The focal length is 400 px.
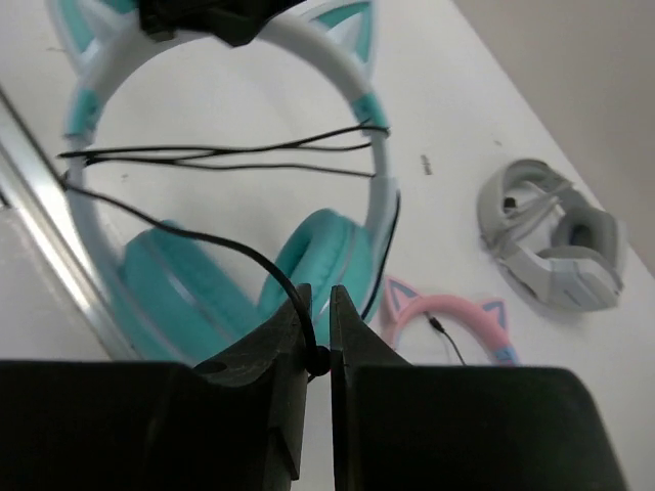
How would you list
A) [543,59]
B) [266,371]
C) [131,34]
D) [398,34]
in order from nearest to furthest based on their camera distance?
[266,371] < [131,34] < [398,34] < [543,59]

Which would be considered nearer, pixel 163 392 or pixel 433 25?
pixel 163 392

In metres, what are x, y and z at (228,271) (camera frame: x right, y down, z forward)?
(-0.102, 0.027, 0.381)

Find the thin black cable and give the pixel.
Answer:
(220, 150)

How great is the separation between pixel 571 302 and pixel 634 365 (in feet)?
0.67

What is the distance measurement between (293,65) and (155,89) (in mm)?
173

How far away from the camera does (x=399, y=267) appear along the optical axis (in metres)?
0.47

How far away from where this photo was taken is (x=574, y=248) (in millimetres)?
492

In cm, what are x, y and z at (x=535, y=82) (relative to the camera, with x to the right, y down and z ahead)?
(34.1, -27.5, 68.1)

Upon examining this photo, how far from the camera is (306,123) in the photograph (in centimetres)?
48.0

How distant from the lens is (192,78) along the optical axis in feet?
1.42

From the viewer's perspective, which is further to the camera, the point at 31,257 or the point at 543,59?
the point at 543,59

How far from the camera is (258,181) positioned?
0.42m

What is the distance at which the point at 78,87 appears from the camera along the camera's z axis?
0.642ft

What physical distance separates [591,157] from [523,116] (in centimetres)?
13.2

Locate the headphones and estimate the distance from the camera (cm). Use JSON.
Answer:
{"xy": [318, 251], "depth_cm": 21.8}

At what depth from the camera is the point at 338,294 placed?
0.13 m

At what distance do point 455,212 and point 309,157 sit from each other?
8.38 inches

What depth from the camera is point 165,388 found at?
0.03m
